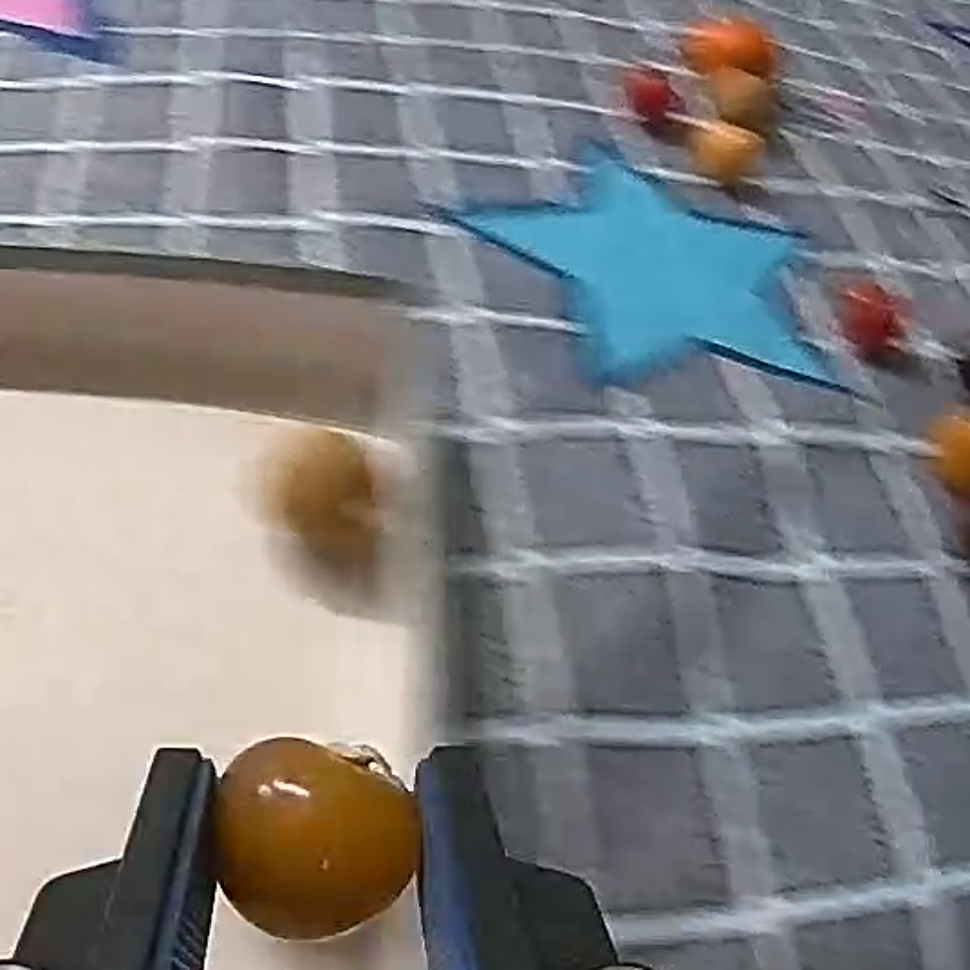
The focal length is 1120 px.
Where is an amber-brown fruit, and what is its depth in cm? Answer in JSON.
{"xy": [317, 837], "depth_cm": 10.8}
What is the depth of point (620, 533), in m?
0.26
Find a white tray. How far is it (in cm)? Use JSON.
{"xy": [18, 707], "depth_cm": 20.9}
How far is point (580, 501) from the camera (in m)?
0.26
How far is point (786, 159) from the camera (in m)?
0.39
